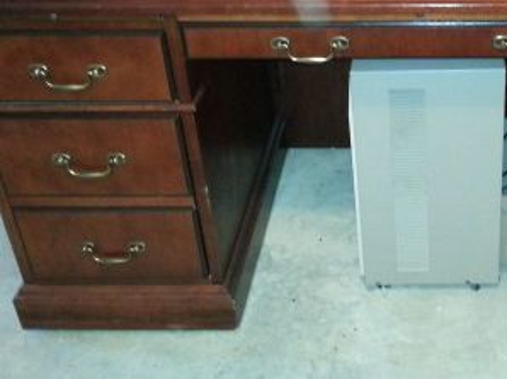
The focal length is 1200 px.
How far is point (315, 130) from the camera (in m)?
2.948
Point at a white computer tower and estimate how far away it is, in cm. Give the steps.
Pixel: (427, 169)
Opposite edges: (426, 60), (429, 282)
Size in the image = sqrt((429 - 426)^2 + (282 - 60)^2) = 222 px
Real size: about 43.5 cm
Distance = focal length * real size / size in the image = 1200 * 43.5 / 222 = 235.1 cm
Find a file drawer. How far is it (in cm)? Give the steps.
Pixel: (111, 245)
Opposite edges: (22, 240), (198, 248)
Size in the image = sqrt((198 - 22)^2 + (248 - 240)^2) = 176 px
Real size: about 34.1 cm
Distance = focal length * real size / size in the image = 1200 * 34.1 / 176 = 232.5 cm
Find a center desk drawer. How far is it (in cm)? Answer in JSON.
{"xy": [419, 43], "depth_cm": 211.9}
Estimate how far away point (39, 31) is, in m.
2.099
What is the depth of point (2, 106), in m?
2.171
